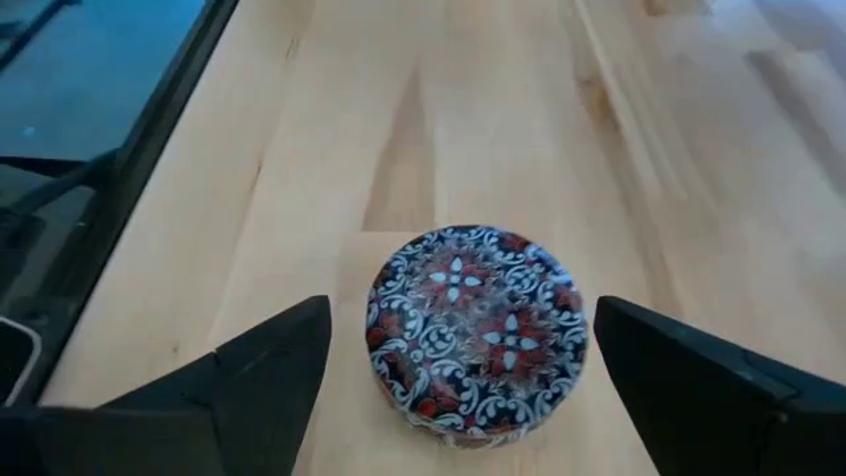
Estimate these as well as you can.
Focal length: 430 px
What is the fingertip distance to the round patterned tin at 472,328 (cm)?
0.4 centimeters
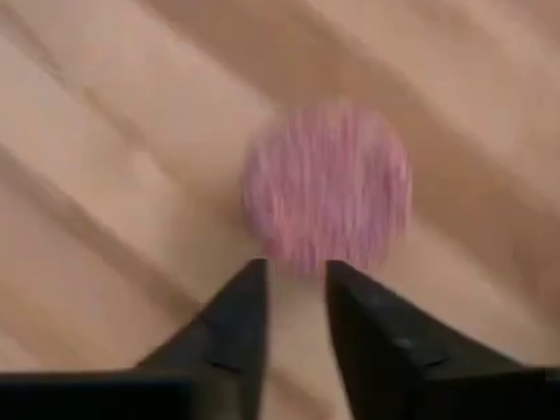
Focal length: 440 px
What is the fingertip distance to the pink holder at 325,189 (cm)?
4.7 centimeters
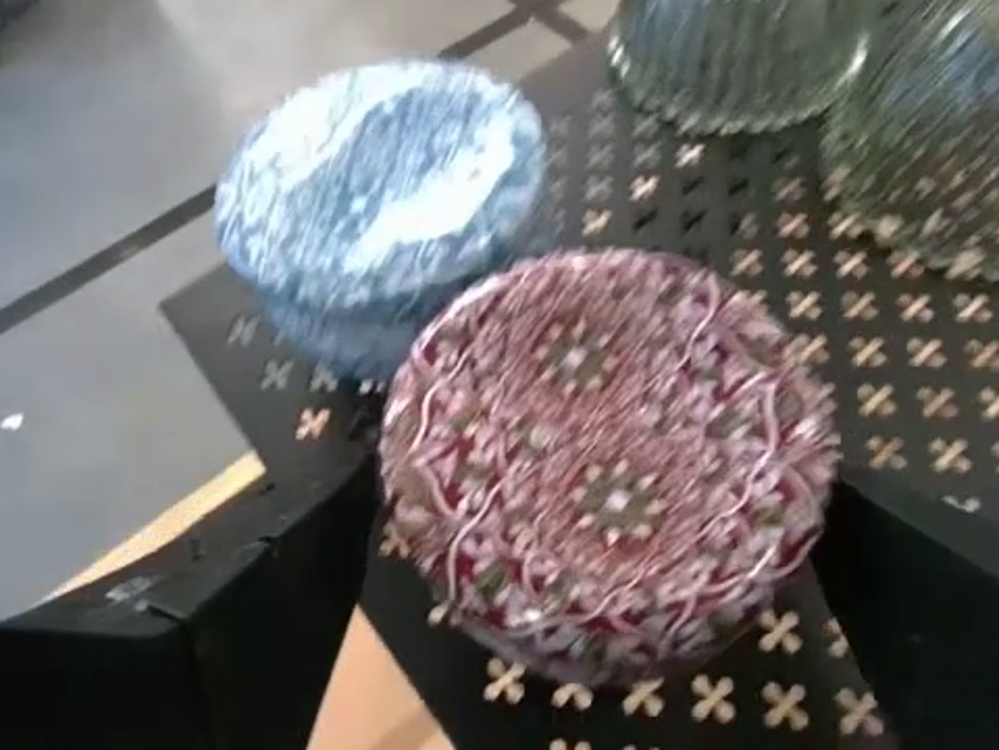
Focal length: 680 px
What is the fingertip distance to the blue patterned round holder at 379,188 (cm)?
6.1 centimeters
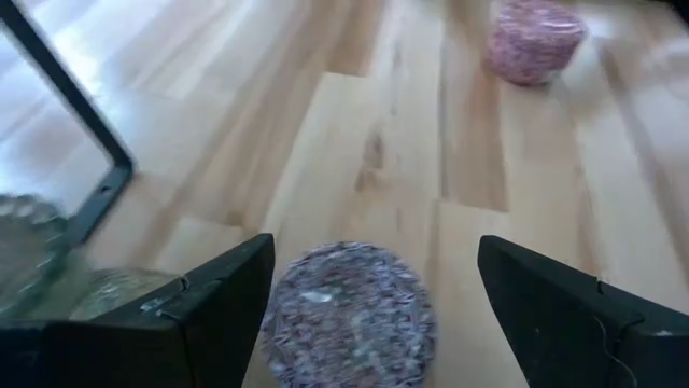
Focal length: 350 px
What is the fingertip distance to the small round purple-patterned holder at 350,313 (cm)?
2.0 centimeters
